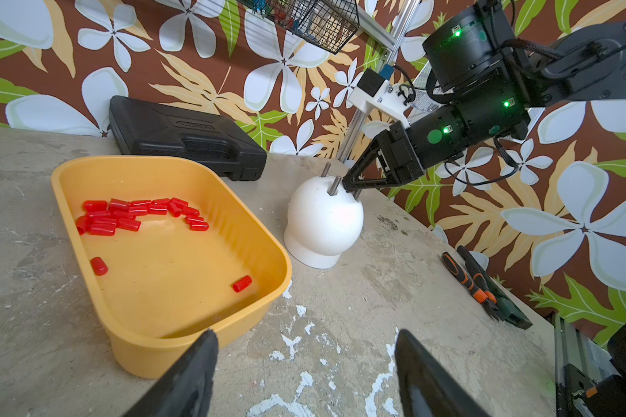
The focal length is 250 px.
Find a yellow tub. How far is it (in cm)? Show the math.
Pixel: (164, 295)
Edges: (85, 281), (250, 210)
Apparent size = sqrt((250 - 85)**2 + (281 - 210)**2) = 180 px
Actual size ~ 16.4 cm
Distance = focal length * actual size / apparent size = 250 * 16.4 / 180 = 22.8 cm
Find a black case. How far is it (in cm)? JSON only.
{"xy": [154, 129], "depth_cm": 38.6}
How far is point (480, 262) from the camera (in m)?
0.684
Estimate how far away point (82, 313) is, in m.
0.210
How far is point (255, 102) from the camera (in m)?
0.630
